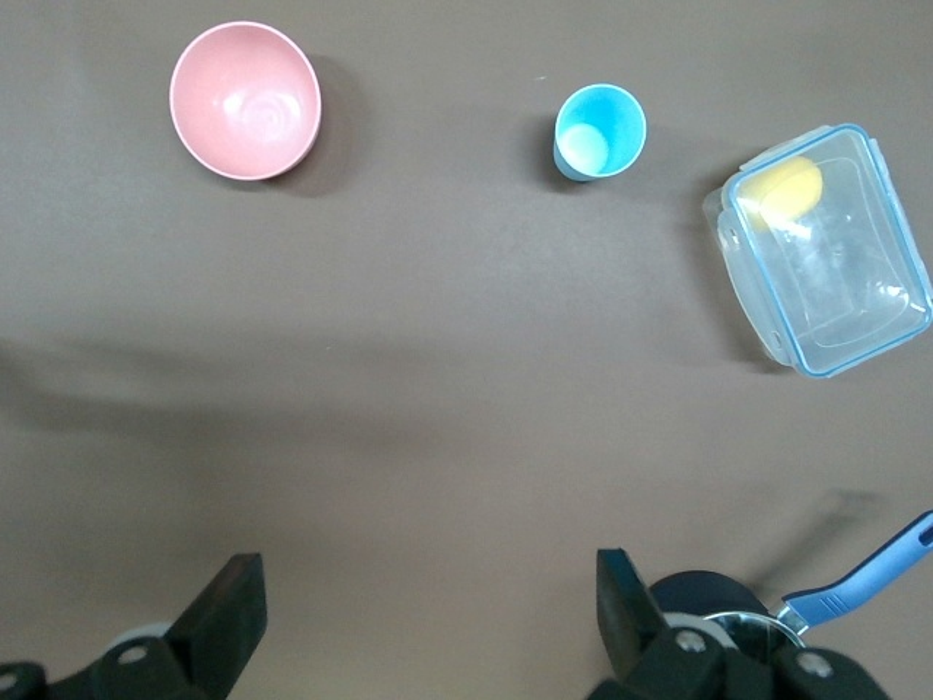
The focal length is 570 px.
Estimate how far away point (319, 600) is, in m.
0.610
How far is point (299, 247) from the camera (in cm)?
56.3
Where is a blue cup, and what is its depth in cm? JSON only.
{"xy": [601, 130], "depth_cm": 54.1}
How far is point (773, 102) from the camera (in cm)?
54.5
